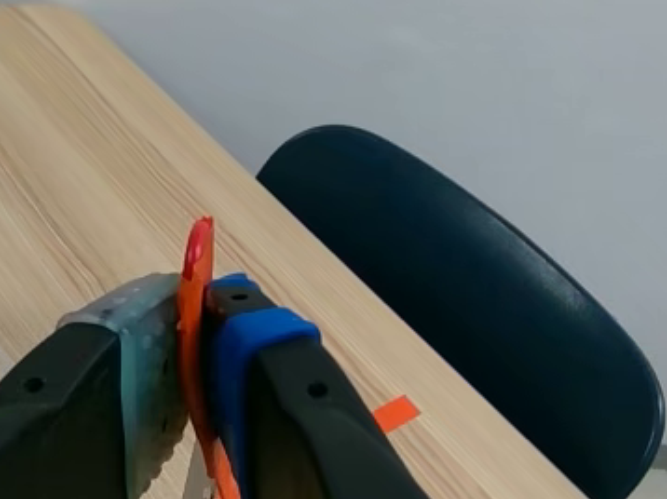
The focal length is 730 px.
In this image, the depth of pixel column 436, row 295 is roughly 66 cm.
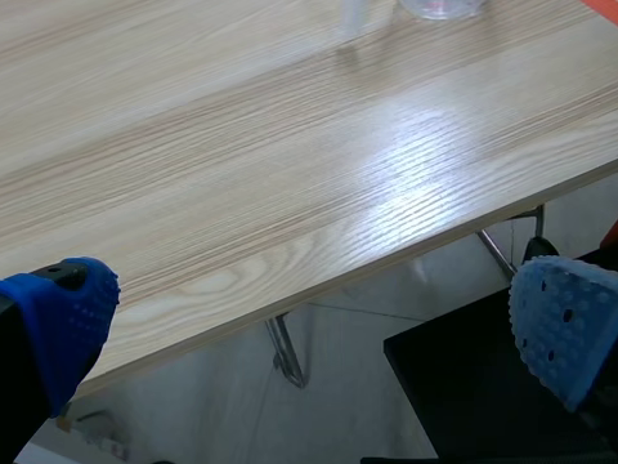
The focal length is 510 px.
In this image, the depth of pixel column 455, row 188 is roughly 33 cm.
